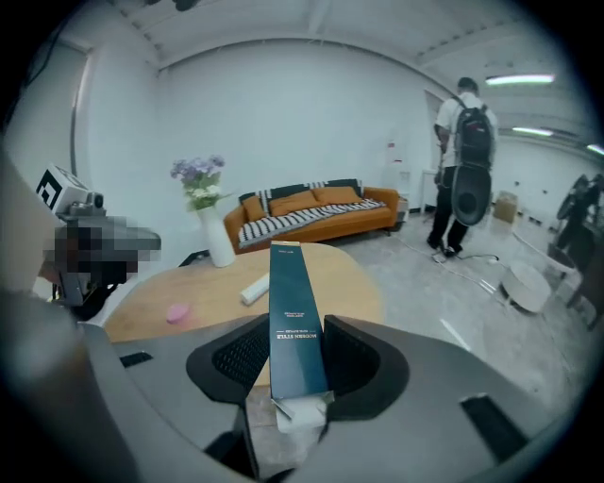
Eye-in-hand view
The depth of the spot at <370, 212> exceeds that of the spot at <178, 320> by 0.98 metres.
From where the picture was taken, the spot at <263, 217> is about 1.37 metres away.
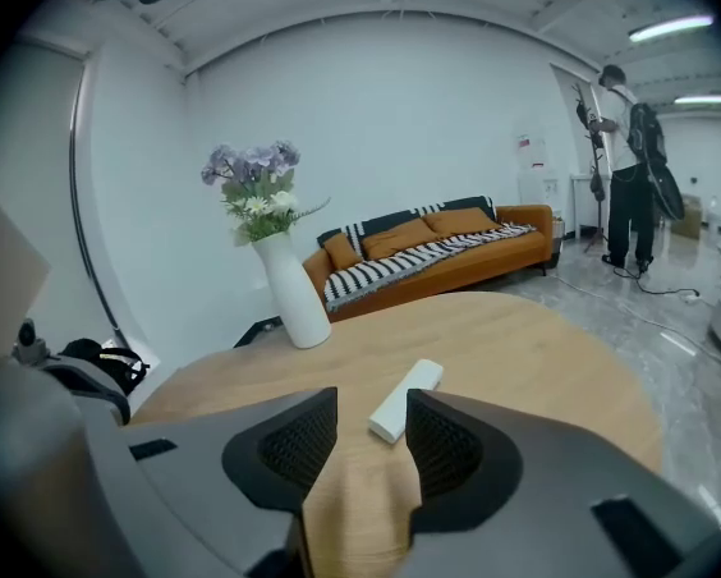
The depth of the spot at <425, 163> exceeds that of the spot at <500, 253> by 0.40 metres.
From where the picture was taken, the spot at <509, 223> is about 1.25 metres away.
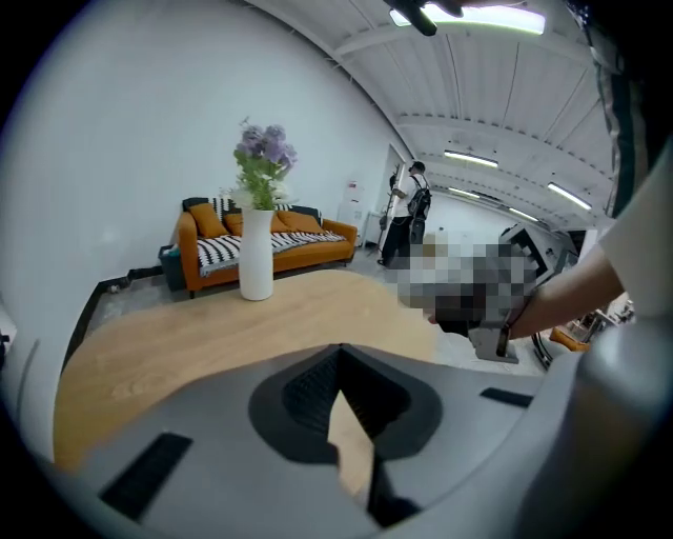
The depth of the spot at <376, 327> exceeds that of the spot at <220, 344> by 0.15 metres.
From where the picture was taken, the spot at <371, 219> is about 3.09 metres away.
